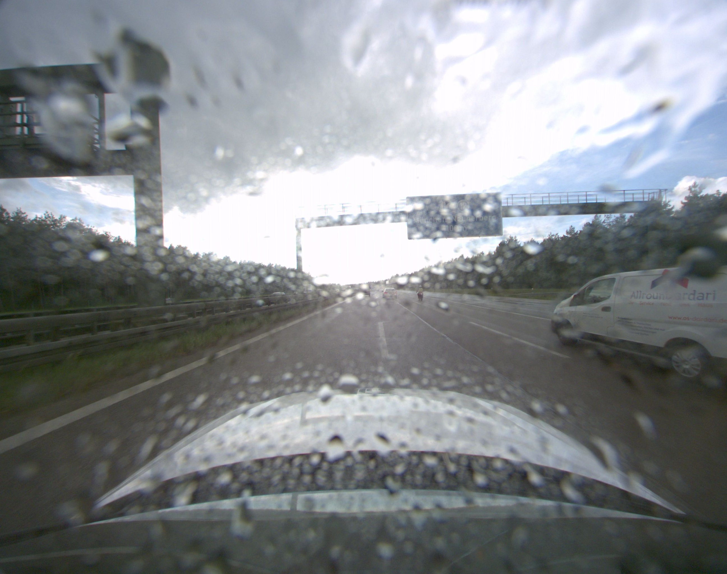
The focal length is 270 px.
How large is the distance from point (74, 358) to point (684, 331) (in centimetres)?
975

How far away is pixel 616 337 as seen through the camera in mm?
5500

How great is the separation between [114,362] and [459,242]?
22001 millimetres

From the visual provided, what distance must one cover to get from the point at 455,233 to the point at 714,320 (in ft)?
62.8

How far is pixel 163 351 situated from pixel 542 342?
30.7 ft

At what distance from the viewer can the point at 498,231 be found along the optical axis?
872 inches

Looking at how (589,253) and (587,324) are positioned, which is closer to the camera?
(587,324)

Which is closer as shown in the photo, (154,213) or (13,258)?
(154,213)

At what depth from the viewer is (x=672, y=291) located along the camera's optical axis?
4.47 meters

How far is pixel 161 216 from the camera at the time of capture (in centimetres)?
825

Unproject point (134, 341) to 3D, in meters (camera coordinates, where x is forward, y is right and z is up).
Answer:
(5.57, -4.80, -1.13)

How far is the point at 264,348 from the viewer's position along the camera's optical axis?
23.8 ft

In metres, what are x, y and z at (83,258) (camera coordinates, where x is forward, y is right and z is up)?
(44.02, -46.21, 4.34)

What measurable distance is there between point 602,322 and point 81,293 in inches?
2780

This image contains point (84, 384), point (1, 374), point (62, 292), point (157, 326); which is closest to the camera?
point (1, 374)

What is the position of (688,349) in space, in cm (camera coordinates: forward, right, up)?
(423, 497, -99)

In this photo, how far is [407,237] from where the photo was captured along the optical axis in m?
22.6

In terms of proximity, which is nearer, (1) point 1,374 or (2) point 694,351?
(1) point 1,374

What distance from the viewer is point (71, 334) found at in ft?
22.7

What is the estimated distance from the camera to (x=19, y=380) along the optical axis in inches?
152

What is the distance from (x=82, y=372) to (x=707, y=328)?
31.4 feet

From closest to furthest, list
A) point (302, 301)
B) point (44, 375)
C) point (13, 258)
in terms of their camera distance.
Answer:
point (44, 375)
point (302, 301)
point (13, 258)

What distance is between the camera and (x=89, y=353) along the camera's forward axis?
15.6ft
